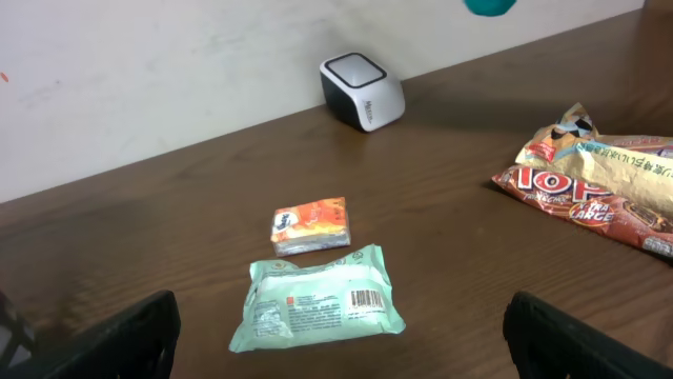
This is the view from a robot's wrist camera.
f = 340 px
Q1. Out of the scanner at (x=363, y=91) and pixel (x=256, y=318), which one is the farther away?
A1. the scanner at (x=363, y=91)

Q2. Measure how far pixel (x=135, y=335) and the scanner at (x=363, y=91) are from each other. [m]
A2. ~0.456m

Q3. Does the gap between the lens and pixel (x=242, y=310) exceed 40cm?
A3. nope

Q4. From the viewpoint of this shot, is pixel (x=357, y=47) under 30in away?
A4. yep

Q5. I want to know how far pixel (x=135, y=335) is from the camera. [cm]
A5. ~7.6cm

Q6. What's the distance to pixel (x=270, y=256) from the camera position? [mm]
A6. ~337mm

